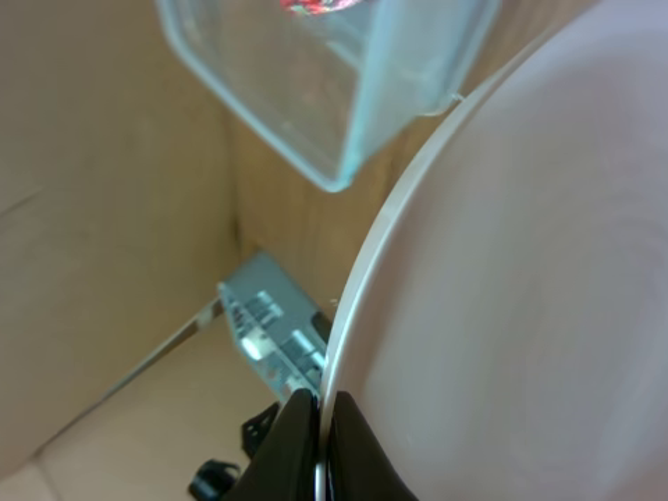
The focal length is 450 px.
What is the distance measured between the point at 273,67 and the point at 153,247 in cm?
39.8

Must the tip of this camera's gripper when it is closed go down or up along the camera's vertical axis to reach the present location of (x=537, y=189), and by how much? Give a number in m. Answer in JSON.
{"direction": "up", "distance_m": 0.048}

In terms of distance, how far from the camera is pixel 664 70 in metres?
0.102

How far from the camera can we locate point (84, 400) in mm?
967

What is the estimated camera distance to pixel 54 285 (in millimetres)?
604

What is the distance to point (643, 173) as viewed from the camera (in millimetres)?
110

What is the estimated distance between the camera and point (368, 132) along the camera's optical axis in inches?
9.16

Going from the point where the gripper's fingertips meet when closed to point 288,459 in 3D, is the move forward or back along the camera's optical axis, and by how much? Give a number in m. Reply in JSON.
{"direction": "back", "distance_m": 0.031}

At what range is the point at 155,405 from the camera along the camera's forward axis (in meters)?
1.133

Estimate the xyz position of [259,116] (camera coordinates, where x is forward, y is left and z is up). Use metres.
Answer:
(0.302, 0.050, 0.090)

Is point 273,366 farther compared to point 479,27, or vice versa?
point 273,366

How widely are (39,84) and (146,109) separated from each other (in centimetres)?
12.5

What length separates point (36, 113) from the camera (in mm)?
405

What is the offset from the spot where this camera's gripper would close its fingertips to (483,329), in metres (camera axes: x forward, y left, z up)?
(0.011, -0.038, 0.016)

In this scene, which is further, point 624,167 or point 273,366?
point 273,366

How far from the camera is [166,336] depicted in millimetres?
1071

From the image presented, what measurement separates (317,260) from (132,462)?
784 mm

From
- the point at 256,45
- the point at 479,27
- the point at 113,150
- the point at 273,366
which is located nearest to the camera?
the point at 479,27

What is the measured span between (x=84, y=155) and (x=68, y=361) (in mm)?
479

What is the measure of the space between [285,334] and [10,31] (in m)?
0.584

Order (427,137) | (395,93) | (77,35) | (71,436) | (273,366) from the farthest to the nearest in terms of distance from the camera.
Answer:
(71,436), (273,366), (77,35), (427,137), (395,93)

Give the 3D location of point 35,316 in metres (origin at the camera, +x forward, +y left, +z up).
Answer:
(0.622, 0.422, -0.094)

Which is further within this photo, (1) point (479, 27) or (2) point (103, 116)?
(2) point (103, 116)

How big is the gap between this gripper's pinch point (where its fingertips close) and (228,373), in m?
1.190

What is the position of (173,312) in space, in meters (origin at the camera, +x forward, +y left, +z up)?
(0.989, 0.356, -0.137)

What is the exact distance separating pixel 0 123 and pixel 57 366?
535 mm

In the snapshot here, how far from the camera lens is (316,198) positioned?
56.1 centimetres
